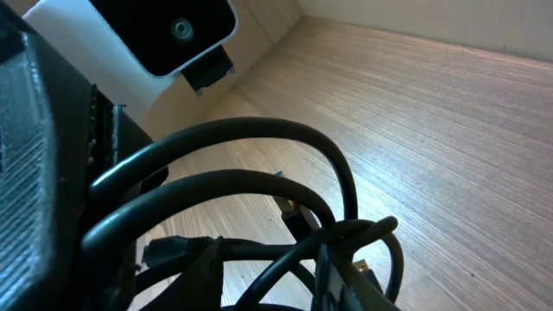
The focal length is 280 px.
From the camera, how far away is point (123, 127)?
0.088 m

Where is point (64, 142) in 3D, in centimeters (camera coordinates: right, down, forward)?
(-4.1, -0.2, 5.4)

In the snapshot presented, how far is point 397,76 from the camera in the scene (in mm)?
452

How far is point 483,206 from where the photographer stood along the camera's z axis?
0.290 meters

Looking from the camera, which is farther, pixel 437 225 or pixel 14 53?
pixel 437 225

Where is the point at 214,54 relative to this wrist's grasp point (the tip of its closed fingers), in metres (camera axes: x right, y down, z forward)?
(-0.025, -0.078, 0.027)

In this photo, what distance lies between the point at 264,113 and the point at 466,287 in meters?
0.454

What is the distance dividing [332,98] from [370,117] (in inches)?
3.87

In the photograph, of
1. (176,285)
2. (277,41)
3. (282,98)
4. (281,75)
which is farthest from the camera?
(277,41)

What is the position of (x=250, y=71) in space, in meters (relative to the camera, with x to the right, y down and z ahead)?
(-0.063, -0.226, 0.756)

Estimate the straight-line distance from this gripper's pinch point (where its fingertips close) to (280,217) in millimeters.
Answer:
344

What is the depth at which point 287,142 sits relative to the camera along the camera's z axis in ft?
1.697

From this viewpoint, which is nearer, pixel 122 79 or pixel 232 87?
pixel 122 79

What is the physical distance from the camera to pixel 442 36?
0.431m

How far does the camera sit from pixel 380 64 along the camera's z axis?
488 mm

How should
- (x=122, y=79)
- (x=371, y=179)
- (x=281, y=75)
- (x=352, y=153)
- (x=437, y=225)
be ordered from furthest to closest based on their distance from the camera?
(x=281, y=75)
(x=352, y=153)
(x=371, y=179)
(x=437, y=225)
(x=122, y=79)

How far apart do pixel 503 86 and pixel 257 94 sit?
46.1 centimetres

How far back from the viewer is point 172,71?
0.114m

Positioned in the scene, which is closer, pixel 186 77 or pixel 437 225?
pixel 186 77

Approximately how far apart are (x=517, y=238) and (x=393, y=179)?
0.440ft

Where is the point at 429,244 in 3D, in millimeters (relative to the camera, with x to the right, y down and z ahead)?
(167, 97, 300)

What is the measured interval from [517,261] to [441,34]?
1.105 ft

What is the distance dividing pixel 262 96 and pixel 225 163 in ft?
0.600

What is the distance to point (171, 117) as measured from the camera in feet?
2.390

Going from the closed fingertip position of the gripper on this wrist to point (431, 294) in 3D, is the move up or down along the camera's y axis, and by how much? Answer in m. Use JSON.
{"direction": "down", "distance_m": 0.103}

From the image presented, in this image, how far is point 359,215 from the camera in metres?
0.362

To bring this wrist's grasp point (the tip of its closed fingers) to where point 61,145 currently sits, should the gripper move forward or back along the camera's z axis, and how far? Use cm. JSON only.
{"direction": "back", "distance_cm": 4.2}
